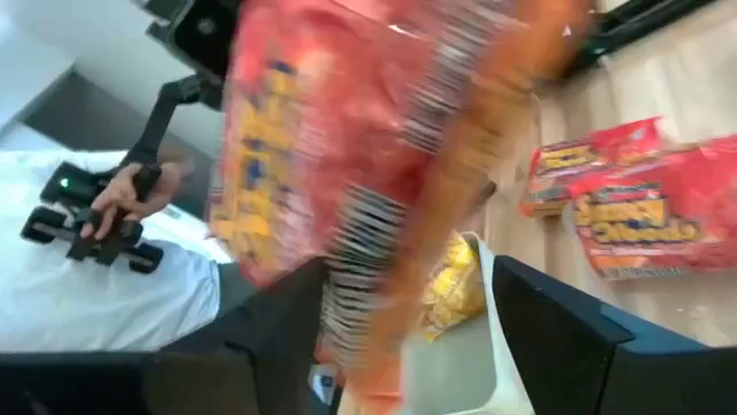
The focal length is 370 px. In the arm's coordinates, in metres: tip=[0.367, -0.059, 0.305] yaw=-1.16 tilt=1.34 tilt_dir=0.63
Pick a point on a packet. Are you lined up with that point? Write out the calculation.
Packet: pixel (380, 173)
Going straight down, the gripper lands at: (411, 271)
Gap right in the picture ≈ 0.011 m, after correcting for the viewing angle (in raw pixels, the point is left of the landing spot)
Gap up in the picture ≈ 0.012 m
Picture right, in the arm's axes = (cos(yaw), sin(yaw)) = (cos(-1.16), sin(-1.16)) = (0.399, -0.917)
Picture up, in the arm's axes = (-sin(yaw), cos(yaw)) = (0.917, 0.399)
Move = gap right × picture right + gap up × picture up = 0.011 × (0.399, -0.917) + 0.012 × (0.917, 0.399) = (0.015, -0.005) m
Goal = tip + move = (0.367, -0.059) + (0.015, -0.005) = (0.382, -0.064) m
Length of the move = √(0.015² + (-0.005)²) = 0.016 m
Lined up (within 0.02 m)? 0.016 < 0.02, so yes
